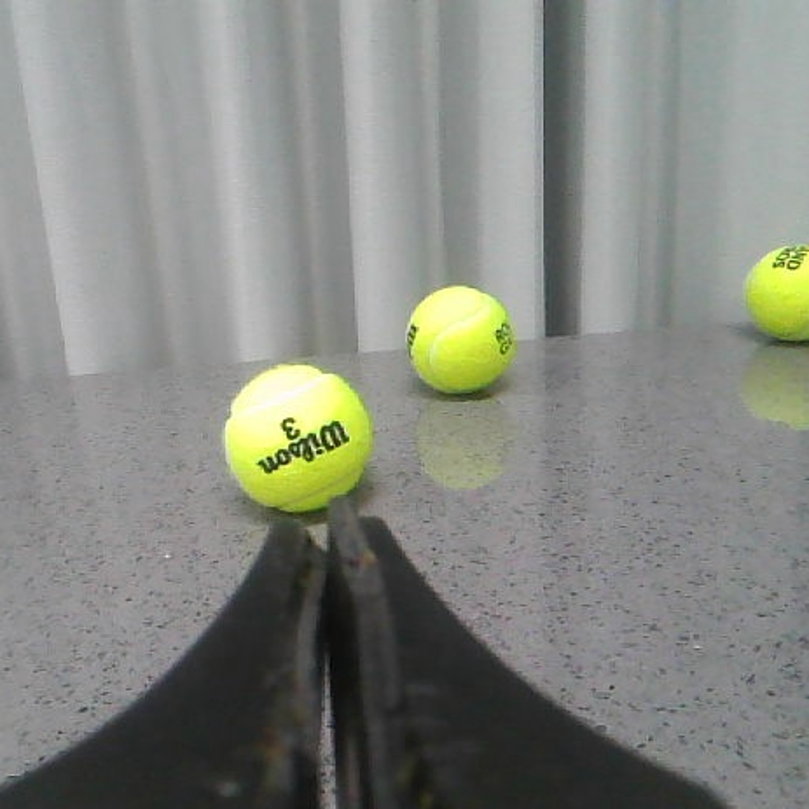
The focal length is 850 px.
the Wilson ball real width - 6.8 cm.
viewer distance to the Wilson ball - 37.0 cm.
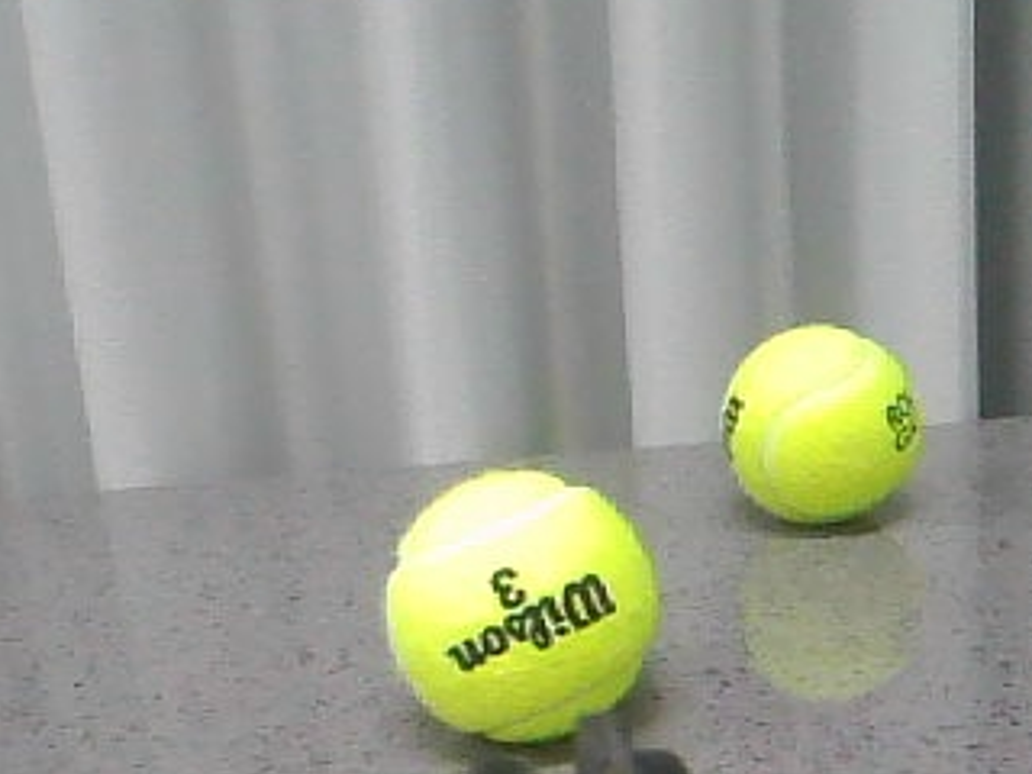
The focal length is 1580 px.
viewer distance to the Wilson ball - 37.1 cm.
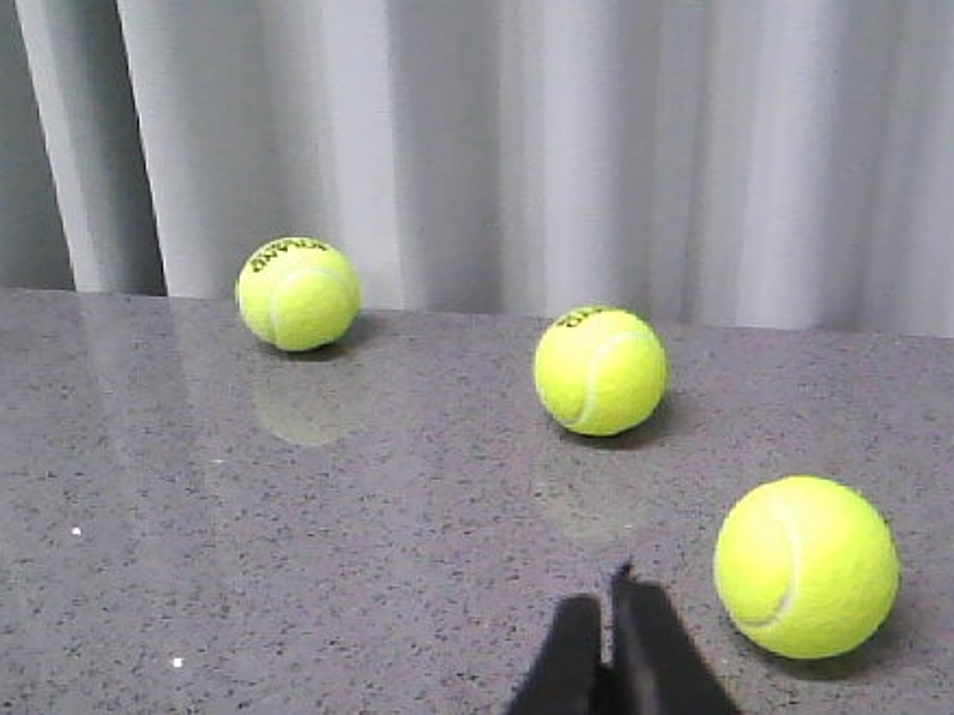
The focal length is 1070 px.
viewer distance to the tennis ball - 37.2 cm.
